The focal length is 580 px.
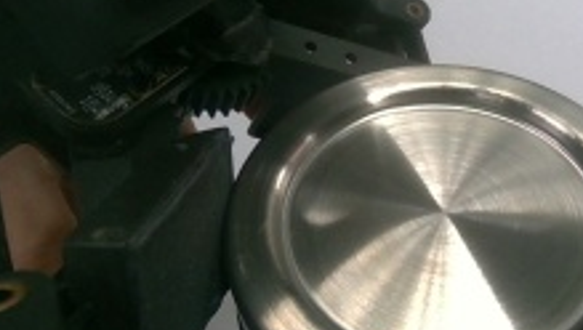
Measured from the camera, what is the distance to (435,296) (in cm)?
7.9

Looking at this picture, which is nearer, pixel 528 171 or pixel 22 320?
pixel 22 320

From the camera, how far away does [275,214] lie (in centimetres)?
8.8

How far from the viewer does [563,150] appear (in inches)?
3.53

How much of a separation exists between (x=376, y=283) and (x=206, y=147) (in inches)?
1.28

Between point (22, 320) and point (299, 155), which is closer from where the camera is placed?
point (22, 320)

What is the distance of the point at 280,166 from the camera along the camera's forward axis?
0.09 meters

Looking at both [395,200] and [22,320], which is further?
[395,200]

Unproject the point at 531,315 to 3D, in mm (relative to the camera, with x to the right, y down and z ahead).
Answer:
(33, 21, 76)

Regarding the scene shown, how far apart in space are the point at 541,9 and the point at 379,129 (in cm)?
35.0

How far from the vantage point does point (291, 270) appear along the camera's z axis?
0.275 feet

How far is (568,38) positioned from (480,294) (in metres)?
0.34

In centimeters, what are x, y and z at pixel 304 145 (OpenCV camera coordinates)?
(0.2, -0.3, 9.4)

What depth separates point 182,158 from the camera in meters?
0.09

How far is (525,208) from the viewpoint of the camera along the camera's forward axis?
8.5cm

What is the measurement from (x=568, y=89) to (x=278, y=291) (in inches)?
12.25

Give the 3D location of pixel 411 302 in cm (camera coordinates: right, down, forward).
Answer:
(1.7, 1.9, 7.9)

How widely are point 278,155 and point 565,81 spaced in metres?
0.30

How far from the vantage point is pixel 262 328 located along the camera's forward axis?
0.08m

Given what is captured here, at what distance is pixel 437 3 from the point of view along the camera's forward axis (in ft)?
1.33
